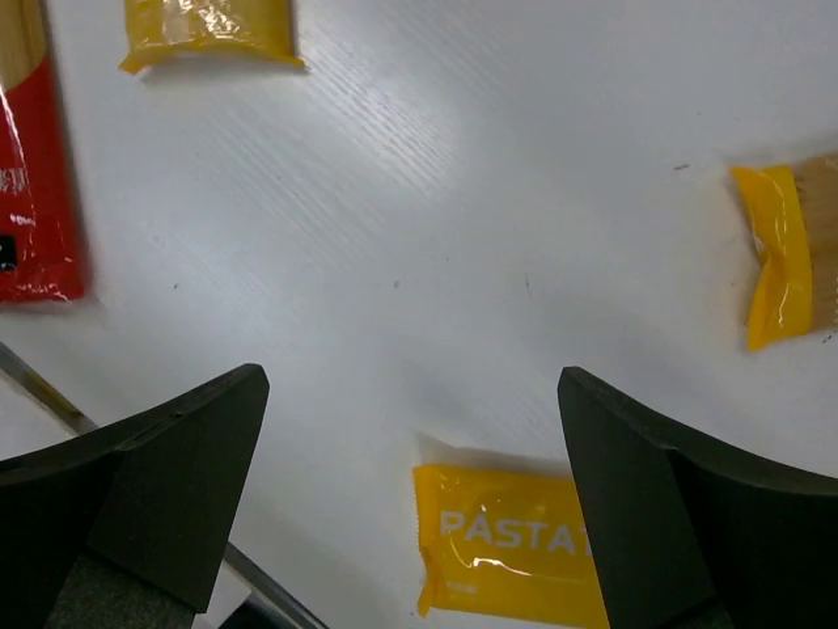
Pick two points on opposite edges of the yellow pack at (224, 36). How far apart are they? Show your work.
Real span ≈ 8.1 cm
Opposite edges: (128, 36), (293, 36)
Span in pixels = 293 − 128 = 165 px
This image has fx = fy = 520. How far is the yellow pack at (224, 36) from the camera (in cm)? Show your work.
Depth = focal length × real span ÷ span in pixels = 520 × 8.1 ÷ 165 = 25.5 cm
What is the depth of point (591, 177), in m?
0.267
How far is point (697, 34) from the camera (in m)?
0.251
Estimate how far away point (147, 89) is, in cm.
28.2
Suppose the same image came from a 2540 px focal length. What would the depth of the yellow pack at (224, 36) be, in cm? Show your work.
Depth = focal length × real span ÷ span in pixels = 2540 × 8.1 ÷ 165 = 124.7 cm
